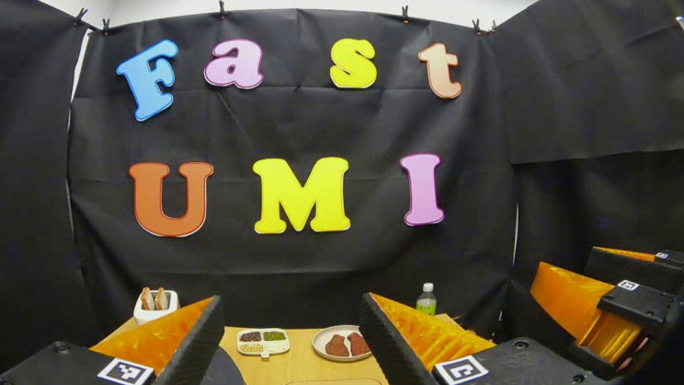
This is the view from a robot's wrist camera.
- The spot at pixel 126,361 and the spot at pixel 125,285: which is further from the camera? Use a full sentence.
- As for the spot at pixel 126,361 and the spot at pixel 125,285, the farther away is the spot at pixel 125,285.
- Distance between the spot at pixel 308,100 and the spot at pixel 126,361 please
Report lengths in cm. Roughly is fine. Use a full sentence.
- The straight-line distance between the spot at pixel 308,100 and the spot at pixel 126,361 is 101 cm.
- Would the spot at pixel 291,251 be more than 200 cm from the camera in this shot? Return a boolean.
- False
- Tell me the distance from the camera to the spot at pixel 52,96. Report lengths in cm. Roughly is fine. Tell me briefly.
- The depth of the spot at pixel 52,96 is 61 cm.
